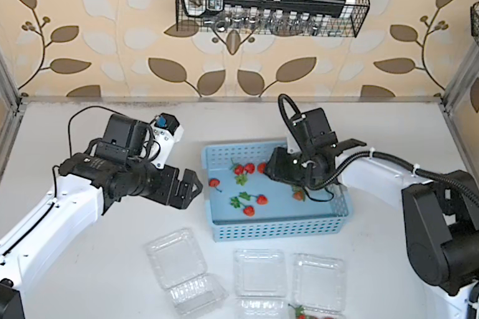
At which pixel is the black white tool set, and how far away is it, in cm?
(231, 2), 87.4 cm
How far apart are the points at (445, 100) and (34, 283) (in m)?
1.170
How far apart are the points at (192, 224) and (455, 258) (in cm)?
52.7
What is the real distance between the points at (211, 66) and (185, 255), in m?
0.505
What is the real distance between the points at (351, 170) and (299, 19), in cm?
34.2
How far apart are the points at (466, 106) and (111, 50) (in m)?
0.942
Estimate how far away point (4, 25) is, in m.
1.107
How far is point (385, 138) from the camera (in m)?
1.209
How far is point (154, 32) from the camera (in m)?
1.107
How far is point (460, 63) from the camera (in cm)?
118.2
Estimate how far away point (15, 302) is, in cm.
43.4
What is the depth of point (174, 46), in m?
1.142
